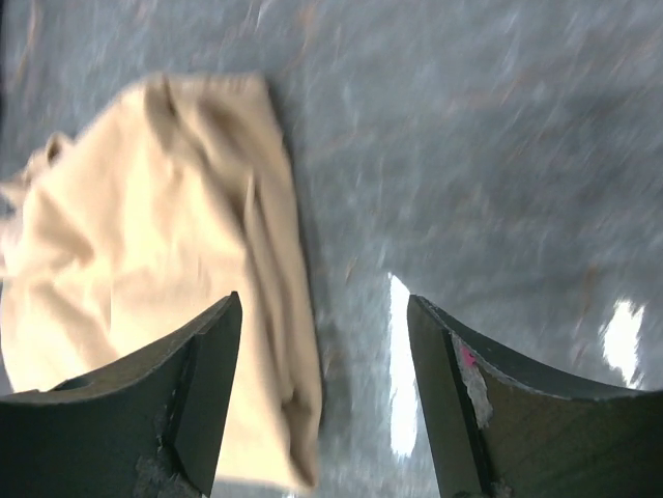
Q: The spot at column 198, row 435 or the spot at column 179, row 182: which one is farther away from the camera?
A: The spot at column 179, row 182 is further.
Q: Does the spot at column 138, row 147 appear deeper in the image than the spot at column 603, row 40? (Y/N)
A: Y.
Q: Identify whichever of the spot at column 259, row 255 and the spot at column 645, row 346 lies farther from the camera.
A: The spot at column 259, row 255 is further away.
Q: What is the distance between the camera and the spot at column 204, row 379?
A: I'd say 10.4 cm.
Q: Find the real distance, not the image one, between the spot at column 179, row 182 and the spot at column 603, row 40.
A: I get 18.8 cm.
